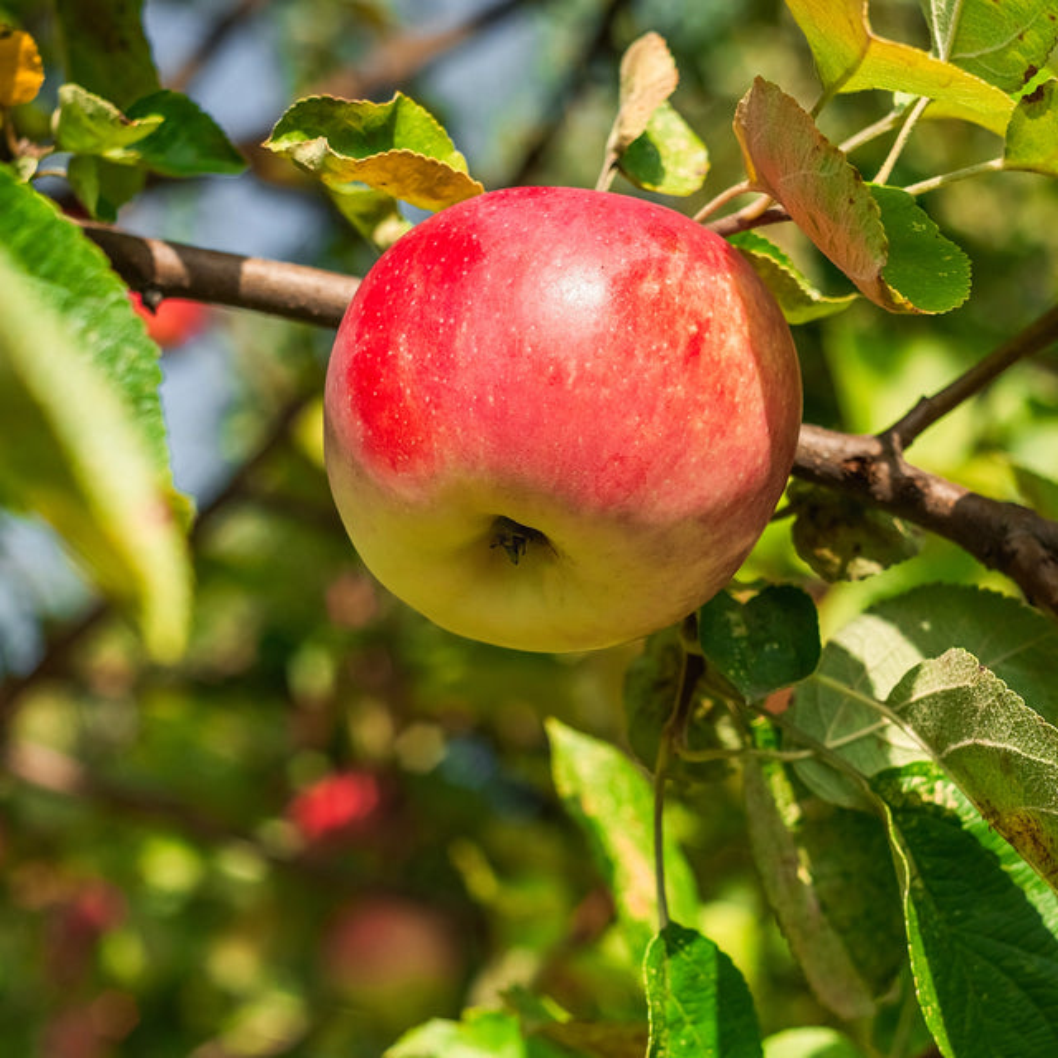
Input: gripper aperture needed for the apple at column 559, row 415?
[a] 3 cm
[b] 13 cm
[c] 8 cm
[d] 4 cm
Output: [c]
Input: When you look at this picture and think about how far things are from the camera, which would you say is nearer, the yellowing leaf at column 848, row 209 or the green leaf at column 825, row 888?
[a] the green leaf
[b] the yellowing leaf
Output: [b]
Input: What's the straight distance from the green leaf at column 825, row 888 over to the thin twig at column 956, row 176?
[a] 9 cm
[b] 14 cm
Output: [b]
